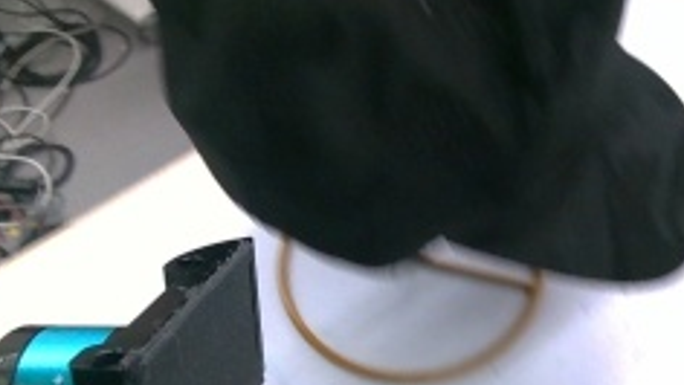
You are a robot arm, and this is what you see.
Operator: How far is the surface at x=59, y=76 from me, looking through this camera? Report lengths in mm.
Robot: 1517 millimeters
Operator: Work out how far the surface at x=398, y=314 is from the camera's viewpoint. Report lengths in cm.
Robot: 36 centimeters
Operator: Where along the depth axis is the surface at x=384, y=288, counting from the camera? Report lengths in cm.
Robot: 37 centimeters
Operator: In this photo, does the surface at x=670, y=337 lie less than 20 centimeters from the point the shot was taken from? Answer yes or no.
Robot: no
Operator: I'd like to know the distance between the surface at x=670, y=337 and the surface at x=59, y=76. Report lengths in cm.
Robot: 147 centimeters
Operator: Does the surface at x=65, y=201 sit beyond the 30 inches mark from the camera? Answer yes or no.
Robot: yes
